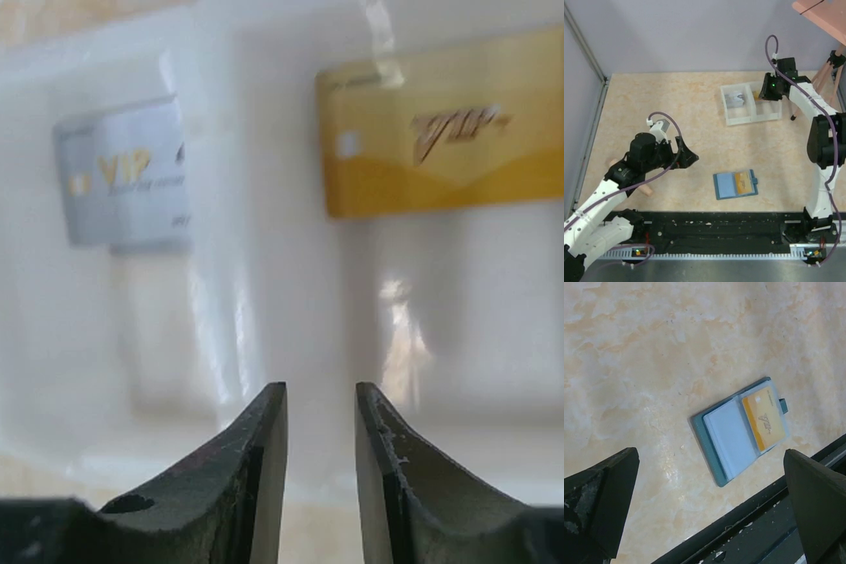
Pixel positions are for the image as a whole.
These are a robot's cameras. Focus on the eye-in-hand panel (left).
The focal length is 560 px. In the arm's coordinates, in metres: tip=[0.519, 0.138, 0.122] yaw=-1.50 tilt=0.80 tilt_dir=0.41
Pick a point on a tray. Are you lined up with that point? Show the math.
Tray: at (511, 324)
Where the gripper would land if lowered vertically: (397, 336)
Gap right in the image ≈ 0.046 m
Gap up in the image ≈ 0.008 m
Image right, in the arm's axes = (cos(yaw), sin(yaw)) = (cos(-1.50), sin(-1.50)) = (0.071, -0.997)
Image up, in the arm's axes = (-sin(yaw), cos(yaw)) = (0.997, 0.071)
Move = gap right · image right + gap up · image up = 0.046 · (0.071, -0.997) + 0.008 · (0.997, 0.071) = (0.011, -0.045) m
Goal = tip + move = (0.519, 0.138) + (0.011, -0.045) = (0.530, 0.093) m
Length of the move = √(0.011² + (-0.045)²) = 0.046 m
Lined up (within 0.02 m)? 0.046 ≥ 0.02, so no
